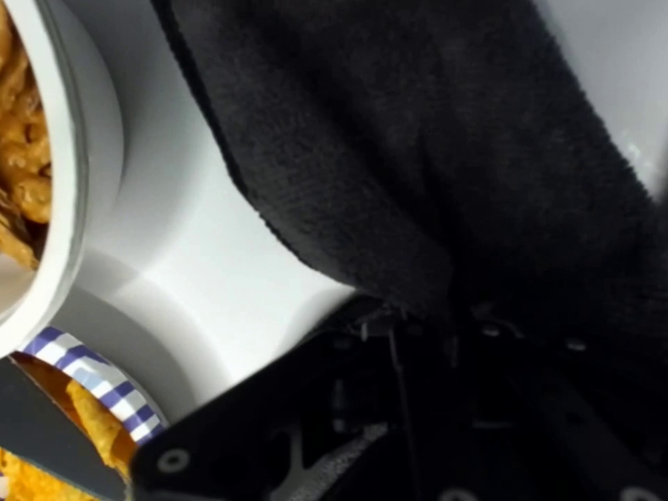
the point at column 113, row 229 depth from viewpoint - 7.8 in
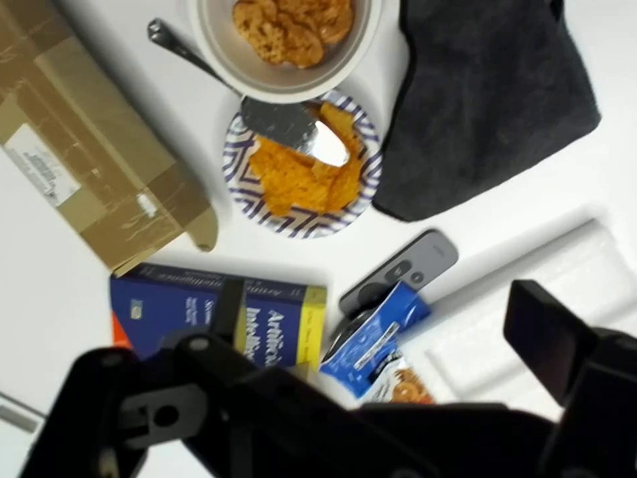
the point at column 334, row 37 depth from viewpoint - 16.3 in
